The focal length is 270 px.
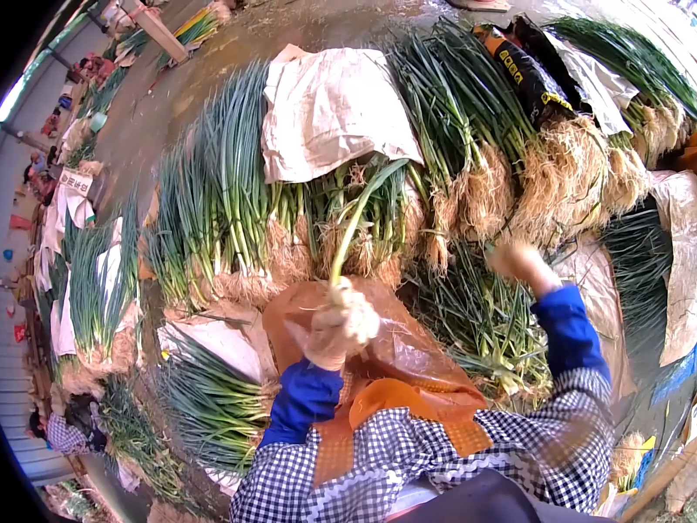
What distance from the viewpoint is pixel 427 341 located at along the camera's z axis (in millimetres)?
526

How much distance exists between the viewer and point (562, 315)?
1.091 ft

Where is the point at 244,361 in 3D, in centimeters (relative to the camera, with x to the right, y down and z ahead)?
(-40.8, 37.8, 92.2)

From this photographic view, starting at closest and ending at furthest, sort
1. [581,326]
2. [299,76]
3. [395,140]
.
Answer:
[581,326] → [395,140] → [299,76]

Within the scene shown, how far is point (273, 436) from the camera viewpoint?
0.345m

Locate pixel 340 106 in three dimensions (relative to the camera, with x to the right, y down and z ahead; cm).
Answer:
(-3.0, -37.5, 57.1)

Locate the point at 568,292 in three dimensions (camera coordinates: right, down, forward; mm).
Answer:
(377, 53, 345)

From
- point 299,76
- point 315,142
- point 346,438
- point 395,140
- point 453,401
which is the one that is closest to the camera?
point 346,438

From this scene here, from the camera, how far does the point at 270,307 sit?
59.4 centimetres

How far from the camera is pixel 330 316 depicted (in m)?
0.338

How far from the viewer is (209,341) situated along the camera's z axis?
3.098ft

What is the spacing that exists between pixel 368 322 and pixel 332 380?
0.138m

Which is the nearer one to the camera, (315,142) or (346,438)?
(346,438)

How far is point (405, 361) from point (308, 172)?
456mm

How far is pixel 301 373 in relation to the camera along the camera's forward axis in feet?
1.312

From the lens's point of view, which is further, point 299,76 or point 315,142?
point 299,76

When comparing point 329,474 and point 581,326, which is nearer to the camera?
point 329,474

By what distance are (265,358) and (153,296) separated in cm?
85.4

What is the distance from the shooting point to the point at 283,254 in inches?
24.87

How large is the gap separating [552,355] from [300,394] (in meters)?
0.435

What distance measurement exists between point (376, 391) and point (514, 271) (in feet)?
1.063

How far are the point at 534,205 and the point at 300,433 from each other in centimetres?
63.8

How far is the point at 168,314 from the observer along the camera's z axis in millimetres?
914
